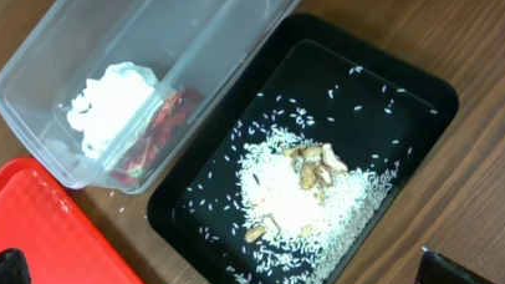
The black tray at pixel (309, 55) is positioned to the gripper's right.
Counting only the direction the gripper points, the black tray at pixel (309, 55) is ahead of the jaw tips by 35 cm.
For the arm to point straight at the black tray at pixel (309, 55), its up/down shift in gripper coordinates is 4 cm down.
